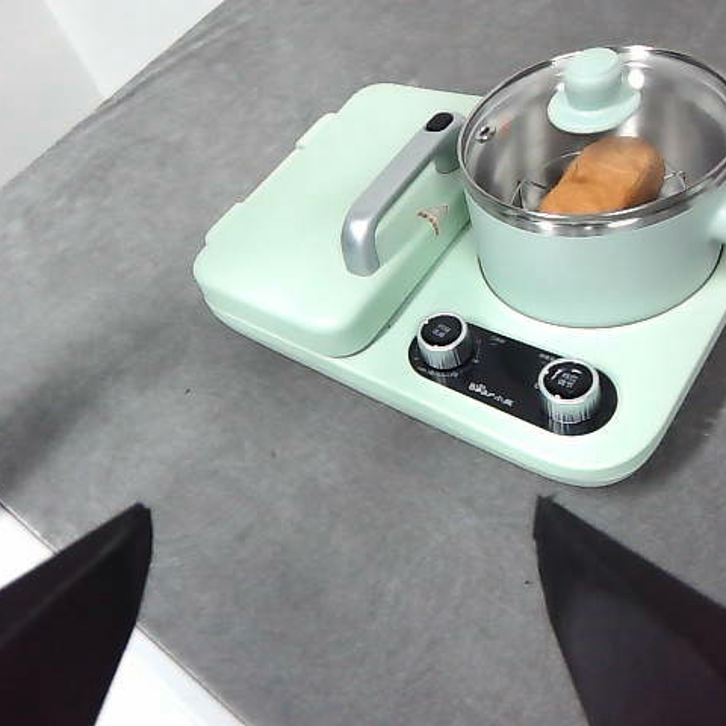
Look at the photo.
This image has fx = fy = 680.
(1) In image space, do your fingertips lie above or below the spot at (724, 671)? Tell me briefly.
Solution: In the photo, the fingertips are above the spot at (724, 671).
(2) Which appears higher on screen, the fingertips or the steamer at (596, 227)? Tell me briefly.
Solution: The steamer at (596, 227) is higher in the picture.
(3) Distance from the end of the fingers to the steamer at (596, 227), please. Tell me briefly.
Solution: The distance separating the steamer at (596, 227) from the fingertips is 29.2 centimeters.
